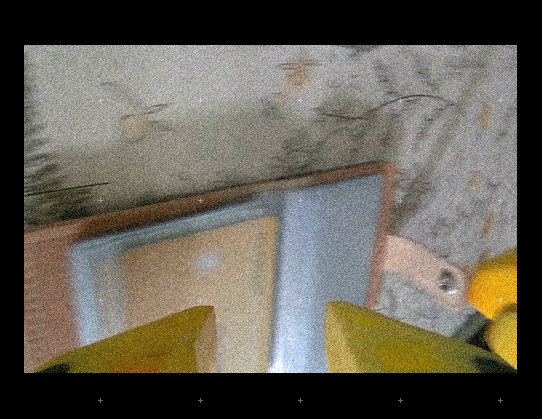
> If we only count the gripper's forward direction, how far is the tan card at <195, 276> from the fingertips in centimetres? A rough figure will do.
2 cm
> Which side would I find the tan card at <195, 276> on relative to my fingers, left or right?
left
